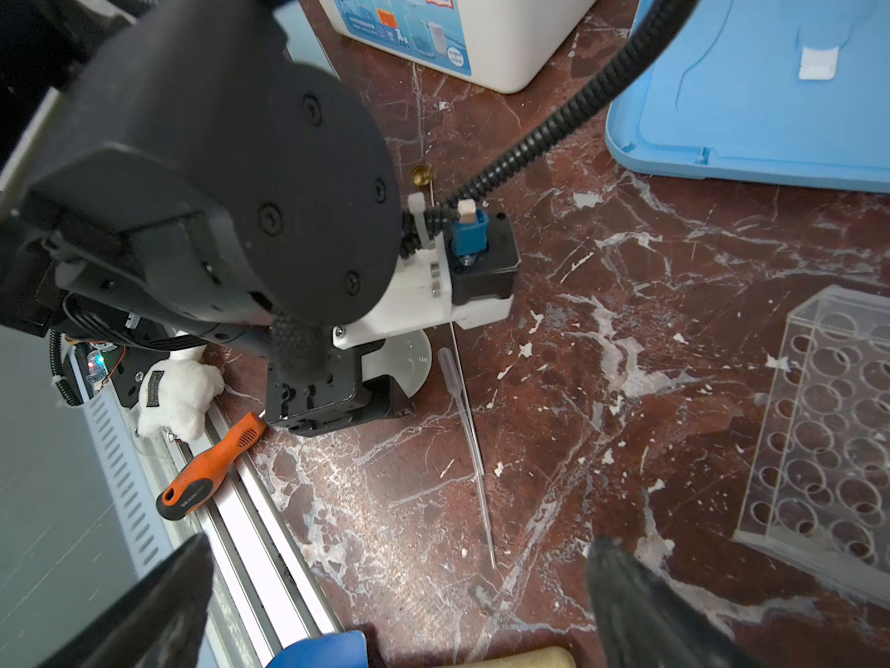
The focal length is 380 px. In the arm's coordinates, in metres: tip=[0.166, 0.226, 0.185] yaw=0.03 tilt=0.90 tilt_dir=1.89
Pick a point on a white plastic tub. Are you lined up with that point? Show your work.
White plastic tub: at (488, 43)
Where the gripper would land if lowered straight down: (480, 516)
Offset right in the image ≈ 0.045 m
Offset up in the image ≈ 0.333 m
Image right, in the arm's axes = (cos(yaw), sin(yaw)) = (cos(0.03), sin(0.03)) = (1.000, 0.030)
Image up, in the arm's axes = (-sin(yaw), cos(yaw)) = (-0.030, 1.000)
Move = offset right × image right + offset up × image up = 0.045 × (1.000, 0.030) + 0.333 × (-0.030, 1.000) = (0.035, 0.334) m
Target = tip + move = (0.166, 0.226) + (0.035, 0.334) = (0.201, 0.560) m
Distance to move = √(0.035² + 0.334²) = 0.336 m
Lined up (within 0.02 m)? 0.336 ≥ 0.02, so no
